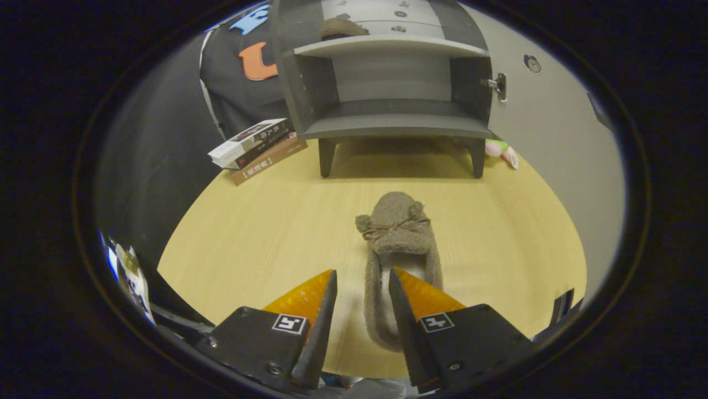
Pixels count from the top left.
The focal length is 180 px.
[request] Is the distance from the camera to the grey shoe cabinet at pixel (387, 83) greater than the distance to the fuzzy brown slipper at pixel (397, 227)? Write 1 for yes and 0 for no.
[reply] 1
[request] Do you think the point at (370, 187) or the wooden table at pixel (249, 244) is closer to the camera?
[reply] The wooden table at pixel (249, 244)
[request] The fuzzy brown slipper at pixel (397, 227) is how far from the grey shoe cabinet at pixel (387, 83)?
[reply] Roughly 49.7 centimetres
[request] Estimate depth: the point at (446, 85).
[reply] Roughly 37.8 centimetres
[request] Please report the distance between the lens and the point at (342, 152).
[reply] Roughly 47.0 centimetres
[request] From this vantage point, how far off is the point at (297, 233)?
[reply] Roughly 27.8 centimetres
